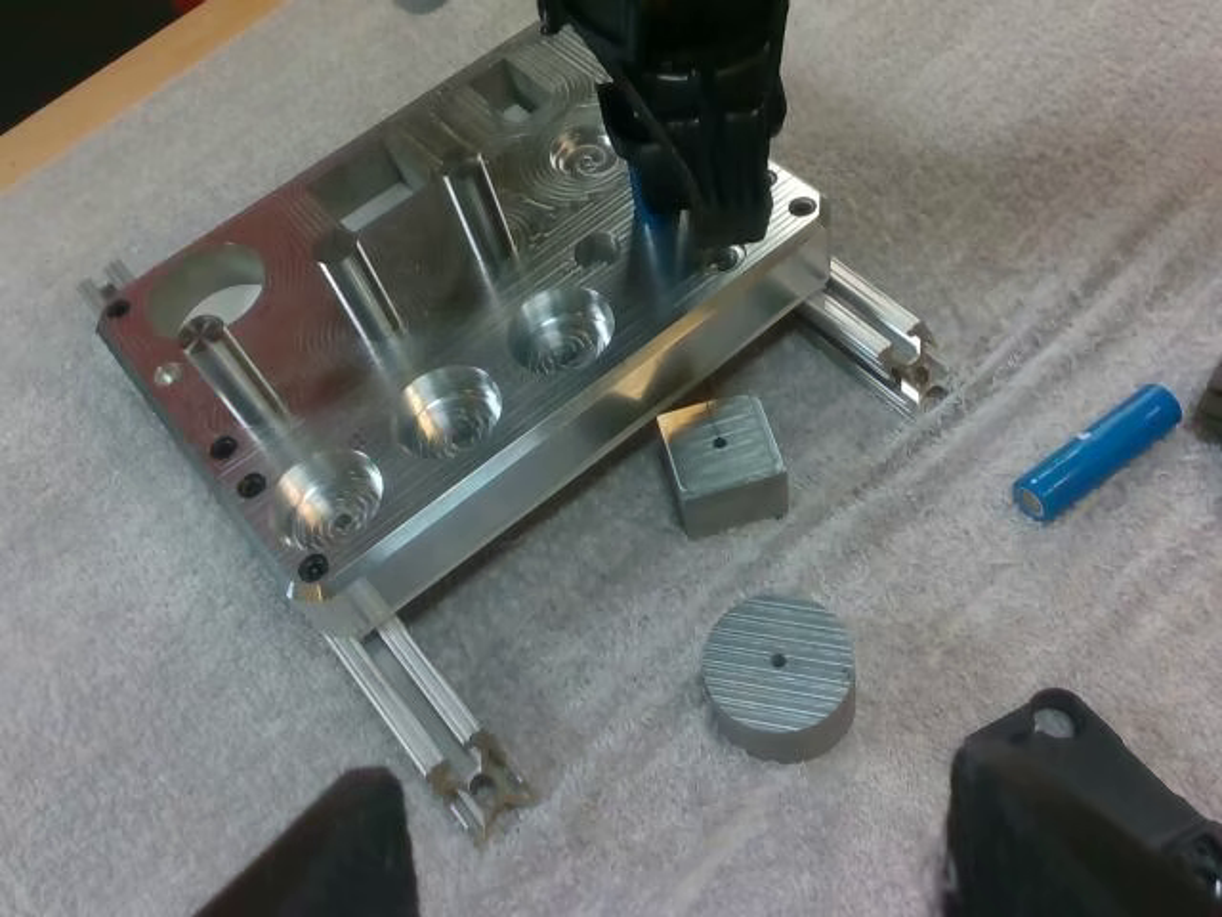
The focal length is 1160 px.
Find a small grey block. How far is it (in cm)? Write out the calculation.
Position in the image: (722, 457)
Edges: (710, 401), (741, 524)
Apparent size = √((741 - 710)² + (524 - 401)²) = 127 px
Actual size ≈ 4.7 cm
Distance = focal length × actual size / apparent size = 1160 × 4.7 / 127 = 42.9 cm
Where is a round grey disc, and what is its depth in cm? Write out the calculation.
Position in the image: (778, 667)
Edges: (779, 598), (779, 761)
Apparent size = 761 - 598 = 163 px
Actual size ≈ 5.3 cm
Distance = focal length × actual size / apparent size = 1160 × 5.3 / 163 = 37.7 cm
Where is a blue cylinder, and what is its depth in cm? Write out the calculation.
Position in the image: (1135, 425)
Edges: (1020, 509), (1173, 398)
Apparent size = √((1173 - 1020)² + (509 - 398)²) = 189 px
Actual size ≈ 6.8 cm
Distance = focal length × actual size / apparent size = 1160 × 6.8 / 189 = 41.7 cm
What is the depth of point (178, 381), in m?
0.450
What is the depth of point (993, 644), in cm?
39.9
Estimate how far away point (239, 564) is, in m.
0.470
